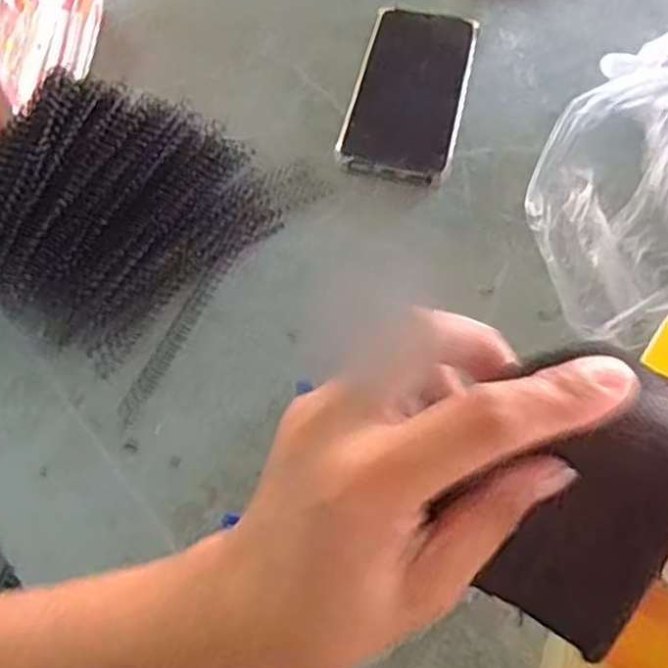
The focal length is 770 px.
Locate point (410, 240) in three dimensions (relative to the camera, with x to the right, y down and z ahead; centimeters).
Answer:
(5.0, -6.2, 50.1)

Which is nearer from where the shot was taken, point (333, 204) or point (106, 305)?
point (106, 305)

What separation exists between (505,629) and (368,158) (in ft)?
1.001

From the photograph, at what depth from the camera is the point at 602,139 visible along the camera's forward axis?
0.529 meters

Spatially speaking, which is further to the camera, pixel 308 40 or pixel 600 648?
pixel 308 40

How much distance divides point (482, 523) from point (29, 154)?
1.241 feet

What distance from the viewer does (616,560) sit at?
0.854ft

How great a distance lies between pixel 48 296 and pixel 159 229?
0.258 ft

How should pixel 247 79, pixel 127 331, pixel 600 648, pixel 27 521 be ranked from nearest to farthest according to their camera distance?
pixel 600 648
pixel 27 521
pixel 127 331
pixel 247 79

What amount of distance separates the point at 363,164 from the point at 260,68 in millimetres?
136

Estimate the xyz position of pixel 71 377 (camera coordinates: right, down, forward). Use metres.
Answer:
(-0.152, 0.024, 0.454)

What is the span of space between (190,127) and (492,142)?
0.217 metres

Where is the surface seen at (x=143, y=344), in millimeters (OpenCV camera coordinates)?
(-113, 5, 463)

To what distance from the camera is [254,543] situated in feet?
0.780

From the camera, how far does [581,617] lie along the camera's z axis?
0.900 feet

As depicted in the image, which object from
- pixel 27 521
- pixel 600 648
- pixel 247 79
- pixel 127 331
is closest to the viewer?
pixel 600 648

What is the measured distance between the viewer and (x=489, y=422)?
0.204 m

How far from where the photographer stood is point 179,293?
47.9 cm

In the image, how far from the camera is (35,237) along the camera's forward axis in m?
0.466

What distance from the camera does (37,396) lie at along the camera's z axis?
450 mm

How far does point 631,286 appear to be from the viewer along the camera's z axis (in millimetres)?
478

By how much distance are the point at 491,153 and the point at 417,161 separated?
0.188 ft

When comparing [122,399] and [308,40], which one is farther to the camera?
[308,40]
